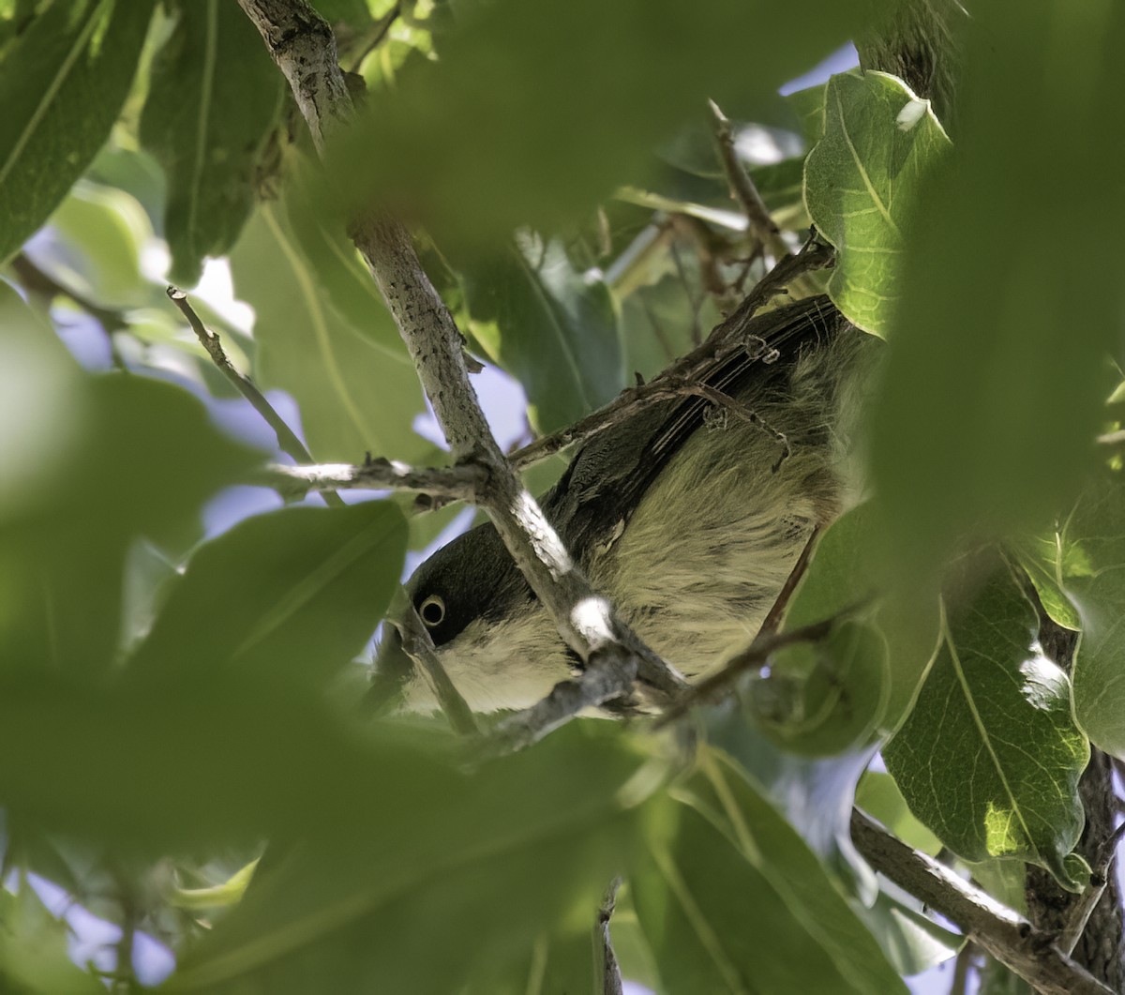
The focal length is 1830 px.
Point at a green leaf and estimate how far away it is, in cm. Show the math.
Location: (994, 735)
Edge pixels: (978, 562), (1007, 856)
Size in the image = √((1007 − 978)² + (856 − 562)²) = 295 px
Actual size ≈ 4.3 cm
Distance = focal length × actual size ÷ size in the image = 1830 × 4.3 ÷ 295 = 26.7 cm
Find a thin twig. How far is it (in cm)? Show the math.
Location: (679, 369)
Edge pixels: (517, 467), (832, 251)
Size in the image = √((832 − 517)² + (467 − 251)²) = 382 px
Actual size ≈ 5.8 cm
Distance = focal length × actual size ÷ size in the image = 1830 × 5.8 ÷ 382 = 27.8 cm
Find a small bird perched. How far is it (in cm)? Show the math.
Location: (663, 520)
Edge pixels: (406, 706), (876, 348)
Size in the image = √((876 − 406)² + (706 − 348)²) = 591 px
Actual size ≈ 10.6 cm
Distance = focal length × actual size ÷ size in the image = 1830 × 10.6 ÷ 591 = 32.8 cm
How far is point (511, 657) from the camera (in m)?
0.341
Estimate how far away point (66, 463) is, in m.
0.144
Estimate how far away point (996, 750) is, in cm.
26.6
